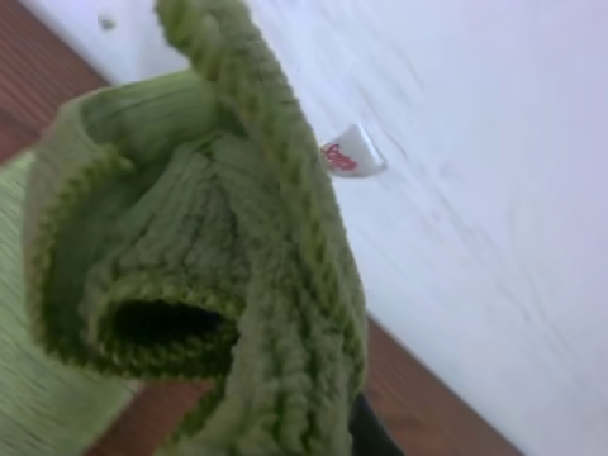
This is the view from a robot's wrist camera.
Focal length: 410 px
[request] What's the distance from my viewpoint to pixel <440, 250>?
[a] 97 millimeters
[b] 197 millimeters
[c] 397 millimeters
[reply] c
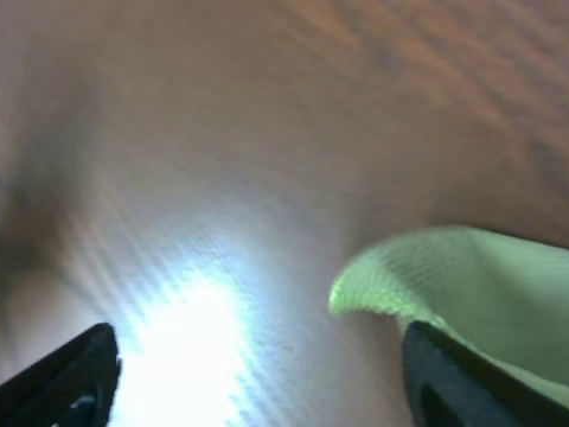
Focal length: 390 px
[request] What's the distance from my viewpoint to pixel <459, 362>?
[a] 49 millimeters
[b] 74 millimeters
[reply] b
